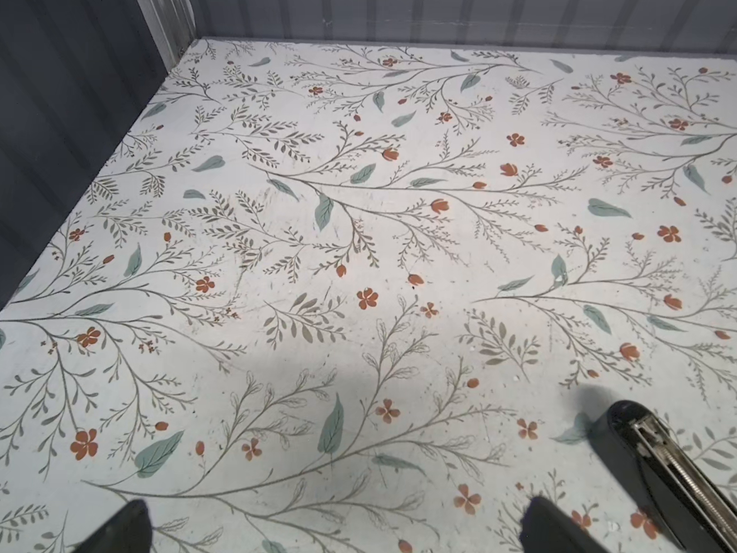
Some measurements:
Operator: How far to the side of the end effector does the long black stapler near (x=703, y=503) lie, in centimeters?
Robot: 17.8 cm right, approximately.
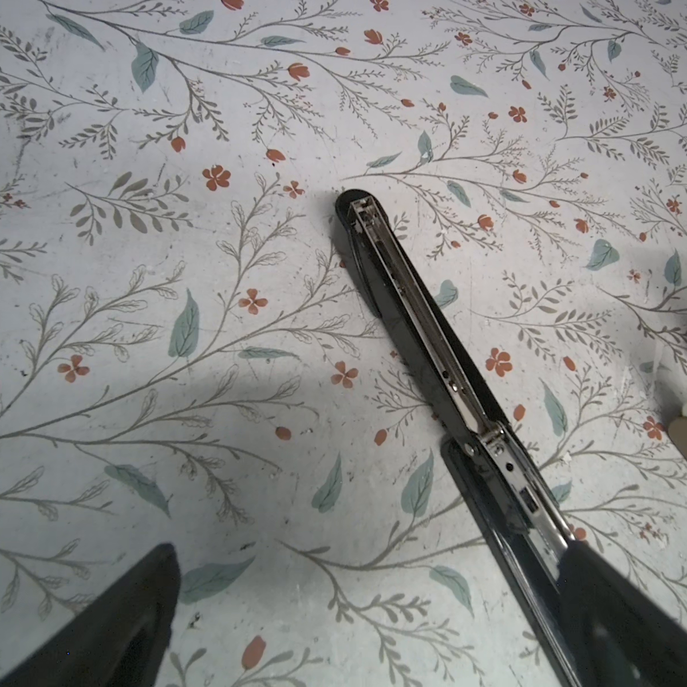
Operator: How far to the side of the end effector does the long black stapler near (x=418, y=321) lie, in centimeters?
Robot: 2.8 cm right, approximately.
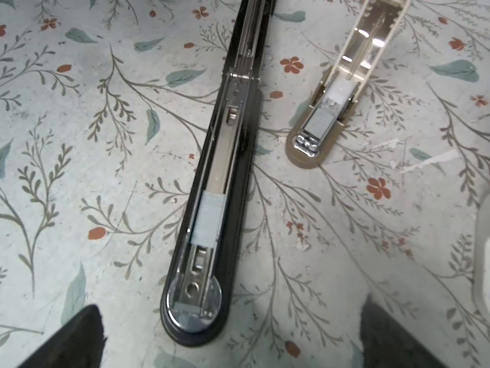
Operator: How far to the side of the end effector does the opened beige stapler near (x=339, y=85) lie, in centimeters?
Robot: 7.0 cm right, approximately.
